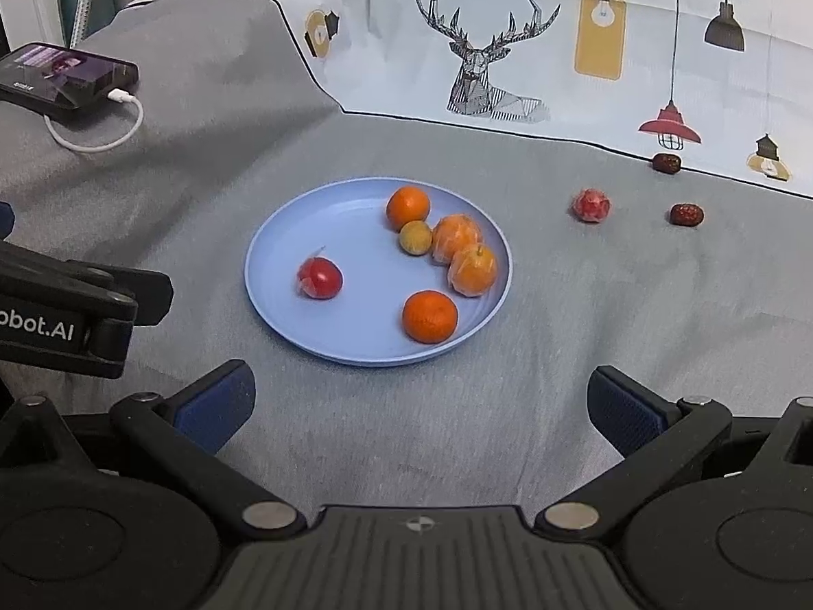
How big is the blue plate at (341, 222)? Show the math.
Actual size ≈ 19.6 cm
Edge pixels: (244, 272), (510, 272)
Apparent size = 510 − 244 = 266 px
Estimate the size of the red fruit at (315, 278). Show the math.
Actual size ≈ 3.3 cm
Edge pixels: (297, 278), (342, 278)
Apparent size = 342 − 297 = 45 px
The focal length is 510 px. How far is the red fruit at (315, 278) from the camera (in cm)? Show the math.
Distance = focal length × actual size ÷ apparent size = 510 × 3.3 ÷ 45 = 37.4 cm
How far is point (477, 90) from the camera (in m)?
0.61
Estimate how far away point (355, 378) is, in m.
0.32
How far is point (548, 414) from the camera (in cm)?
29.9
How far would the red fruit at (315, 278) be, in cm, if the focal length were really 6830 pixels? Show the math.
Distance = focal length × actual size ÷ apparent size = 6830 × 3.3 ÷ 45 = 500.9 cm
